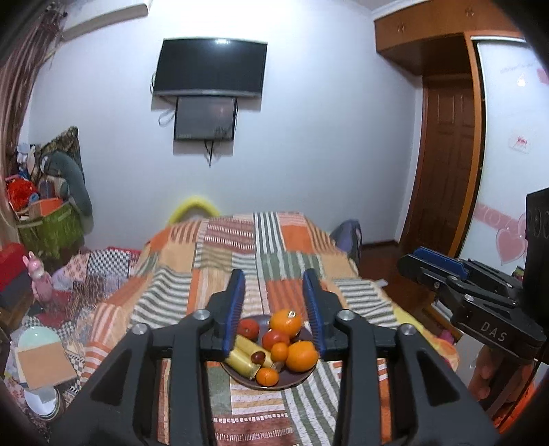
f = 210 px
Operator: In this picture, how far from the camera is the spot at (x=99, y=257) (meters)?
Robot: 0.697 m
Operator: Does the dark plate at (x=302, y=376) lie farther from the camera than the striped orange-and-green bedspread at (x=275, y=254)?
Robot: No
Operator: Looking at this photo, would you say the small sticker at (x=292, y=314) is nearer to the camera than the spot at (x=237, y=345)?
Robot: No
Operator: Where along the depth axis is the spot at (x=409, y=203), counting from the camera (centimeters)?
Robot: 195.8 cm
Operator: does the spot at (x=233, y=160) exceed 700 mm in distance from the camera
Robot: Yes
